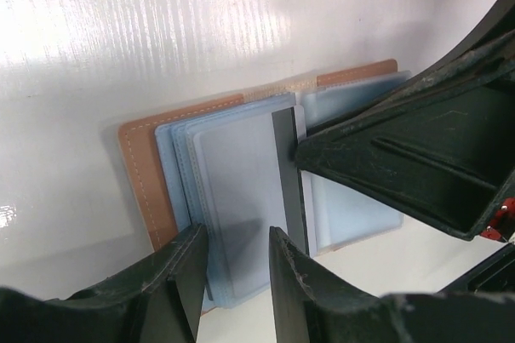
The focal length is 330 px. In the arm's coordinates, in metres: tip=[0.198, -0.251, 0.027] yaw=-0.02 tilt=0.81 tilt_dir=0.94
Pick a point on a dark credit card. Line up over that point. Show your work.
Dark credit card: pixel (287, 182)
Going straight down, the gripper lands at: (226, 223)
Gap right in the picture: about 0.034 m
Gap up in the picture: about 0.016 m
Picture right, in the arm's axes = (cos(yaw), sin(yaw)) = (cos(-0.02), sin(-0.02)) = (1.000, -0.020)
Picture up, in the arm's axes = (-sin(yaw), cos(yaw)) = (0.020, 1.000)
Move = gap right * picture right + gap up * picture up = 0.034 * (1.000, -0.020) + 0.016 * (0.020, 1.000) = (0.034, 0.015) m
New position = tip + move = (0.198, -0.251) + (0.034, 0.015) = (0.232, -0.236) m
Length of the move = sqrt(0.034^2 + 0.015^2) = 0.037 m
Lined up to begin with (within 0.02 m)? 0.037 >= 0.02, so no
